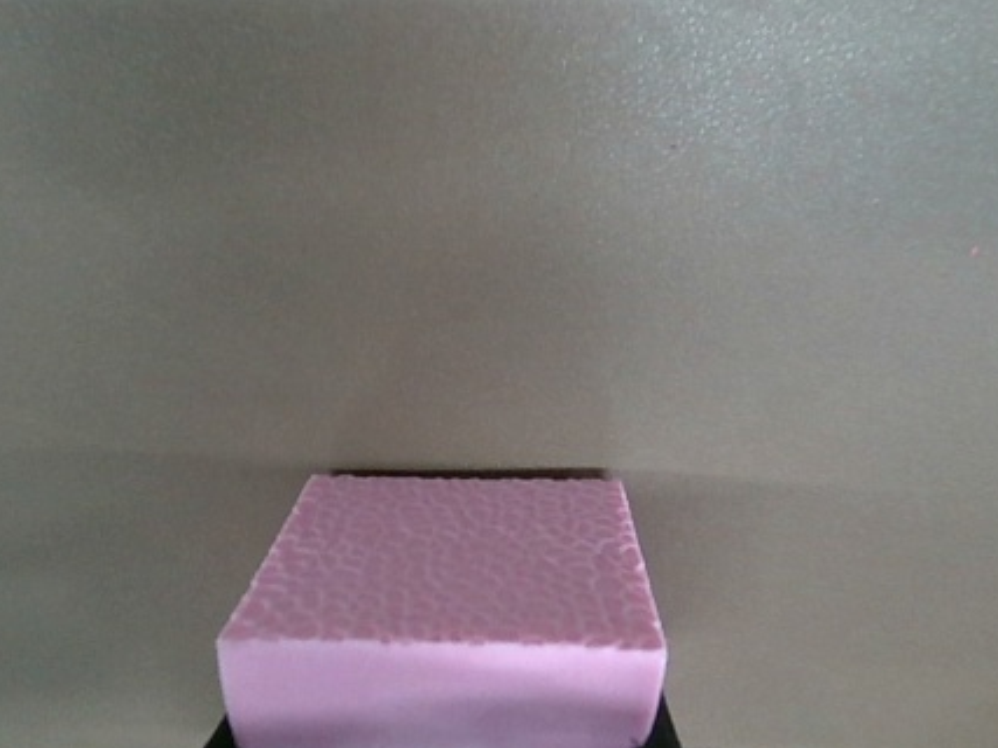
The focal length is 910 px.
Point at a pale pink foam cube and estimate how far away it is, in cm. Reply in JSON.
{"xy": [442, 655], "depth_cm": 11.8}
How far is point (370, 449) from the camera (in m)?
0.176
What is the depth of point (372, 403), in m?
0.173
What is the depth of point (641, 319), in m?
0.170
